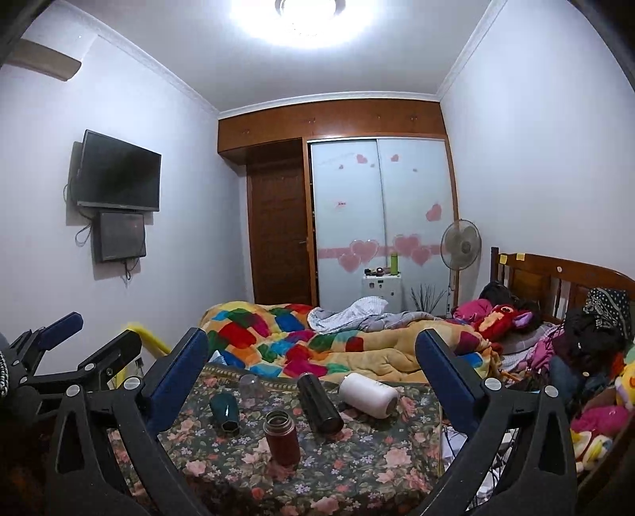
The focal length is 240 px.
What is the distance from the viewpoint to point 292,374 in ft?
2.62

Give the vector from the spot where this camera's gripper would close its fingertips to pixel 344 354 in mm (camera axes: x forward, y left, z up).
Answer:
(799, -139, -332)

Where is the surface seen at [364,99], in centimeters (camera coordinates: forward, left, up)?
(211.2, -57.2, 169.7)

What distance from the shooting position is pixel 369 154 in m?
2.21

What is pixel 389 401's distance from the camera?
44.4cm

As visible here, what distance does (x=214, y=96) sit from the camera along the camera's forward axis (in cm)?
192.7

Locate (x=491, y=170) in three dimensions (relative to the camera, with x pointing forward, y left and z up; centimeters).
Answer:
(134.4, -134.0, 67.4)

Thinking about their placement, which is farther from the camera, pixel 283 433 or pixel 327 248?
pixel 327 248

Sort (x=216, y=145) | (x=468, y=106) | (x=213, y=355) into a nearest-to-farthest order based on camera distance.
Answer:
1. (x=213, y=355)
2. (x=468, y=106)
3. (x=216, y=145)

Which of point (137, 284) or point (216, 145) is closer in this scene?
point (137, 284)

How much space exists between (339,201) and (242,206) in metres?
1.40

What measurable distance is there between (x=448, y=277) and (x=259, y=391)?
220.6cm

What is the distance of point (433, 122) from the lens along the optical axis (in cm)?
202.7

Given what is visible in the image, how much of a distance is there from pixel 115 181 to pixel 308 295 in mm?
2449

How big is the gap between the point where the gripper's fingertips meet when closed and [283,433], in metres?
0.33

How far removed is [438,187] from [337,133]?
3.750 feet

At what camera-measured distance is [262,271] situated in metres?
3.12

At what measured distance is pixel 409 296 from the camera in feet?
7.34

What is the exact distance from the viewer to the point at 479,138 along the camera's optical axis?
4.627 ft

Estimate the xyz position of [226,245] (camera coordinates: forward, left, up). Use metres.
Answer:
(2.680, 0.946, 0.188)

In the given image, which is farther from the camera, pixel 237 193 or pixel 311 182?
pixel 237 193

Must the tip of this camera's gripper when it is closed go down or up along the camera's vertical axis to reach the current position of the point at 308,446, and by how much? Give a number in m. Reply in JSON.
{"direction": "down", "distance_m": 0.343}

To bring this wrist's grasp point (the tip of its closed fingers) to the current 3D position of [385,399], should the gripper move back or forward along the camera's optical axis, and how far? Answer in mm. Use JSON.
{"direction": "forward", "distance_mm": 317}

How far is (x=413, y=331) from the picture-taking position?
0.85m

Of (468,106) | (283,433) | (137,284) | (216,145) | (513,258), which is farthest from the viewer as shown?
(216,145)

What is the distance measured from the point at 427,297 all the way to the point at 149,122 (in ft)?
9.35

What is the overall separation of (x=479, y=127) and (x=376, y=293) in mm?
1659
